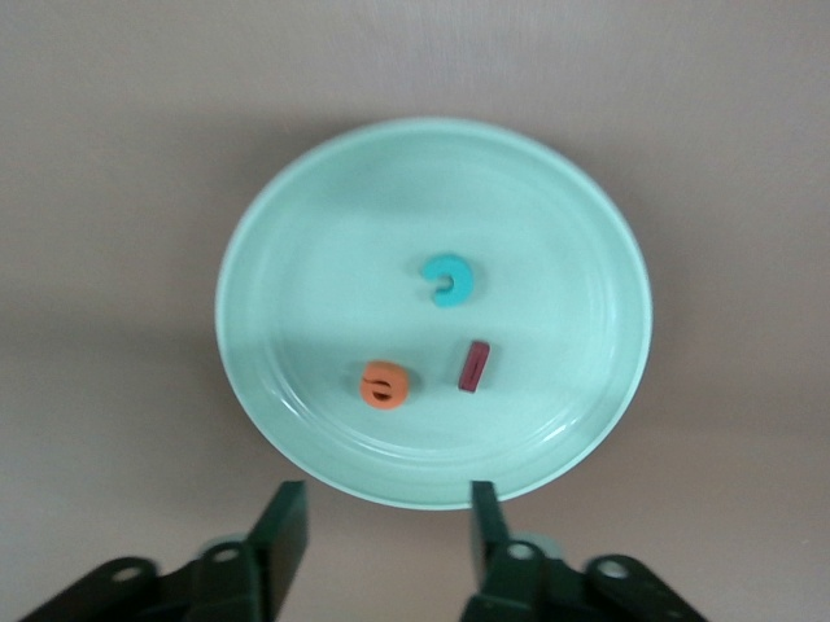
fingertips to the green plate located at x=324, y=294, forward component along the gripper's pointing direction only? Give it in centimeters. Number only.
9
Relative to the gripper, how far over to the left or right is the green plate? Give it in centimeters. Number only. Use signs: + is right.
-4
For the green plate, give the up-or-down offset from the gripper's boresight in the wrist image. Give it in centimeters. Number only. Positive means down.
-7
